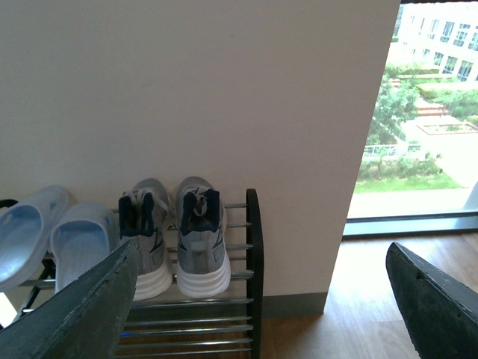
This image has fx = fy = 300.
Operator: L/R offset to the grey knit sneaker at (203, 273) from the tips? Reply in plain English.
Robot: Around 0.063 m left.
Operator: 0.1 m forward along the gripper axis — would that still leave it short of the grey knit sneaker at (203, 273)?
Robot: Yes.
Operator: In the gripper's frame, what's the up/down move from the current aim to the grey knit sneaker at (203, 273)? Reply in plain English.
Robot: Target offset 0.272 m down.
